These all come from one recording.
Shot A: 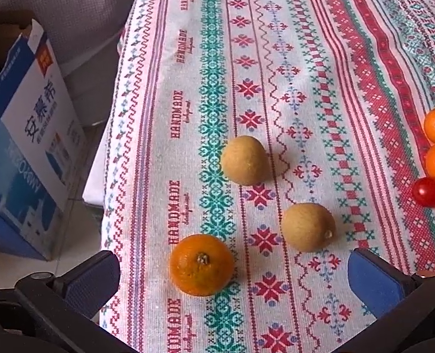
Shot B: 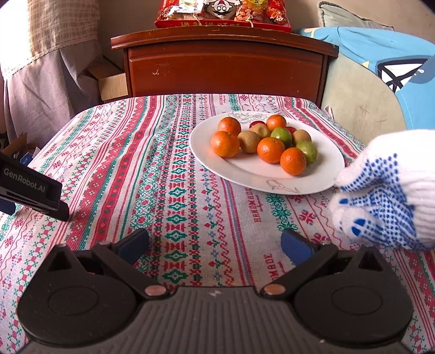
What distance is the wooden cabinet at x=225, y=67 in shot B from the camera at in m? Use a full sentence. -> The wooden cabinet at x=225, y=67 in shot B sits 0.373 metres from the camera.
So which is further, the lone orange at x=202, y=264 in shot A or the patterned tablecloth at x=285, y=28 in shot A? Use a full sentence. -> Comparing how far the lone orange at x=202, y=264 in shot A and the patterned tablecloth at x=285, y=28 in shot A are from the camera, the farther is the patterned tablecloth.
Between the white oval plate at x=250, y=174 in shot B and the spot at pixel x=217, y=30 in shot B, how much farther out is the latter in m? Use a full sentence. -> Compared with the white oval plate at x=250, y=174 in shot B, the spot at pixel x=217, y=30 in shot B is farther from the lens by 0.100 metres.
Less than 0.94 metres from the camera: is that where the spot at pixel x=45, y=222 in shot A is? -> Yes.
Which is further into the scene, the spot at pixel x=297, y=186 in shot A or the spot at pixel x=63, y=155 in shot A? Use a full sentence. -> Between the spot at pixel x=63, y=155 in shot A and the spot at pixel x=297, y=186 in shot A, the one that lies farther from the camera is the spot at pixel x=63, y=155 in shot A.
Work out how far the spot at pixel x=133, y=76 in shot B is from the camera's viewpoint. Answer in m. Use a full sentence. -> From where the picture was taken, the spot at pixel x=133, y=76 in shot B is about 0.376 metres away.
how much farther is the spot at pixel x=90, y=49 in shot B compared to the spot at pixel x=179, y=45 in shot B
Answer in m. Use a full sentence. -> Along the depth axis, the spot at pixel x=90, y=49 in shot B lies beyond the spot at pixel x=179, y=45 in shot B by 0.105 metres.
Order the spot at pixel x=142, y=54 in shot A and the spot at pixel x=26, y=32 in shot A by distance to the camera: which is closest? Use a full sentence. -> Comparing how far the spot at pixel x=142, y=54 in shot A and the spot at pixel x=26, y=32 in shot A are from the camera, the nearer is the spot at pixel x=142, y=54 in shot A.
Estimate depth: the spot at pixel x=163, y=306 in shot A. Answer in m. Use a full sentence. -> The distance between the camera and the spot at pixel x=163, y=306 in shot A comes out to 0.180 metres.
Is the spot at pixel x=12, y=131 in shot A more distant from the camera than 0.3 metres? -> Yes.
